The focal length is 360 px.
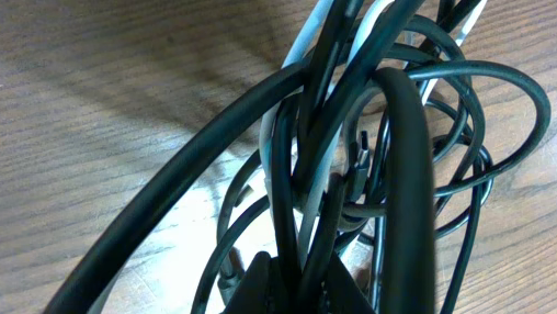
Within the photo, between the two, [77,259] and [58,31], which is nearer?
[58,31]

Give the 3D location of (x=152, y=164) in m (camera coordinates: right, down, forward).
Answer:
(-0.059, 0.003, 0.171)

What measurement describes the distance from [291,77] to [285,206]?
31mm

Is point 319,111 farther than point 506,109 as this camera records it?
No

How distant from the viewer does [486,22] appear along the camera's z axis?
188 mm

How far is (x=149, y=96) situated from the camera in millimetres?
162

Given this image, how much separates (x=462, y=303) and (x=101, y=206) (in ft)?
0.765

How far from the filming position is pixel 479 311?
247 millimetres

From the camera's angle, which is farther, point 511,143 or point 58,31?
point 511,143

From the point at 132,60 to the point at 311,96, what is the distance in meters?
0.104

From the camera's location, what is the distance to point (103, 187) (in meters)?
0.169

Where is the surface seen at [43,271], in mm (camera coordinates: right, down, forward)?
(-110, 54, 173)

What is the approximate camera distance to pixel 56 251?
0.564 ft

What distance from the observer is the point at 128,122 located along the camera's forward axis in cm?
16.3

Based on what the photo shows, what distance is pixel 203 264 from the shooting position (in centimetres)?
19.0

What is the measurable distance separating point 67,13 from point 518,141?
0.251m

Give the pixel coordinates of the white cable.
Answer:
(310, 35)

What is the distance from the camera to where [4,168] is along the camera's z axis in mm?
158
